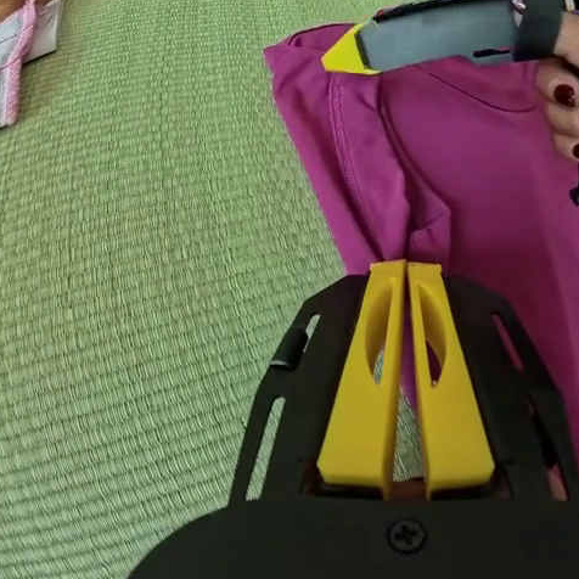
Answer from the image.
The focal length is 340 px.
**Question:** Compare the depth of the spot at pixel <326, 423> and the spot at pixel <417, 93>. Which is farther?
**Answer:** The spot at pixel <417, 93>.

**Question:** Compare the depth of the spot at pixel <106, 274> and the spot at pixel <501, 411>. Which is farther?
**Answer:** The spot at pixel <106, 274>.

**Question:** Compare the depth of the spot at pixel <482, 459> and the spot at pixel <321, 95>. Which is farther?
**Answer:** The spot at pixel <321, 95>.

